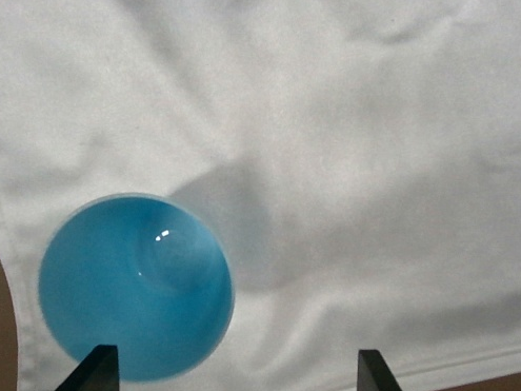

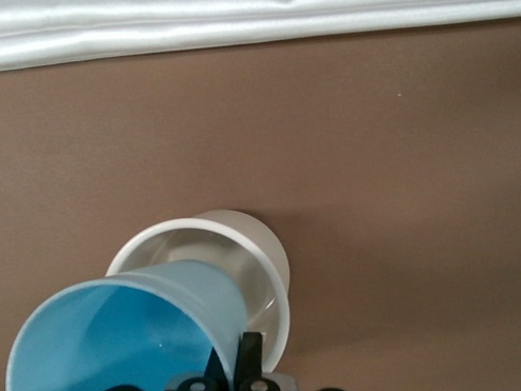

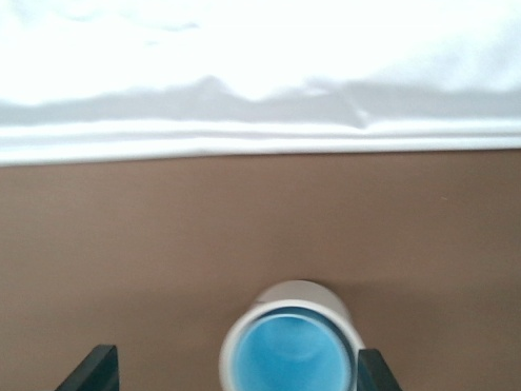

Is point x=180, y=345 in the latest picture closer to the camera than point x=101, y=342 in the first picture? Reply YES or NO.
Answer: NO
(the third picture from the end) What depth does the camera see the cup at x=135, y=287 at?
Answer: about 22.7 cm
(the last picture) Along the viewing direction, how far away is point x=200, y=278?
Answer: about 35.5 cm
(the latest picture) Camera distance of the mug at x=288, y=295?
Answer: about 28.5 cm
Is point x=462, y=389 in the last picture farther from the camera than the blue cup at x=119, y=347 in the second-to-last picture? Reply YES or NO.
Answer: YES
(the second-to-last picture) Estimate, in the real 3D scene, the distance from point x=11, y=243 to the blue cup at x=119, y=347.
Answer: about 17.5 cm
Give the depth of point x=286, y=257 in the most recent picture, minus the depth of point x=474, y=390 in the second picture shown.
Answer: 8.1 cm
